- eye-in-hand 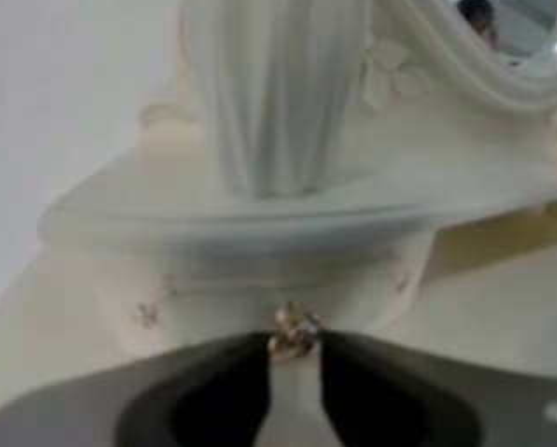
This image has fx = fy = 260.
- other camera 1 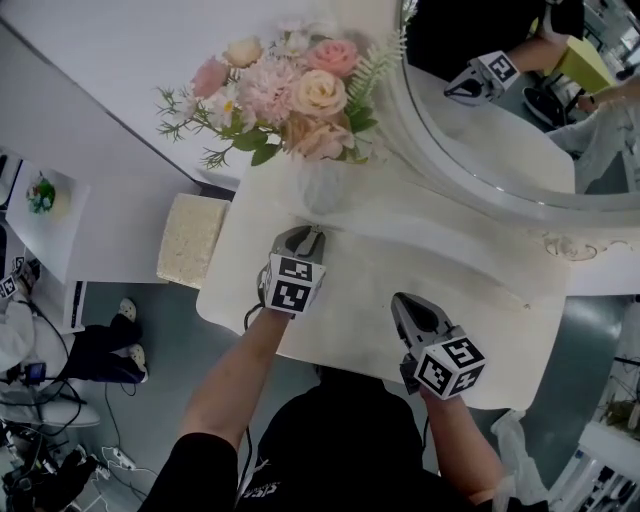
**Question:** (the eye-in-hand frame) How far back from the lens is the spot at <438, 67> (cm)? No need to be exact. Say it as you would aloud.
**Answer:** eighteen centimetres

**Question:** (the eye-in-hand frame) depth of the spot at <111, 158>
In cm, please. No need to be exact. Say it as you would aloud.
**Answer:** twenty centimetres

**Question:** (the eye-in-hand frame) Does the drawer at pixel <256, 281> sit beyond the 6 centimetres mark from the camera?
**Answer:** yes

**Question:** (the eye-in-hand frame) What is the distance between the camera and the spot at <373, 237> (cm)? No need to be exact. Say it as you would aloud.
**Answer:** nine centimetres

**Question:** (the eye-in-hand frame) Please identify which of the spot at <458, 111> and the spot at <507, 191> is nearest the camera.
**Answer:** the spot at <507, 191>

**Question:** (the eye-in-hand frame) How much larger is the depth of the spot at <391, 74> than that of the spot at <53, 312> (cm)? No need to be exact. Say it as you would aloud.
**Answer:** four centimetres

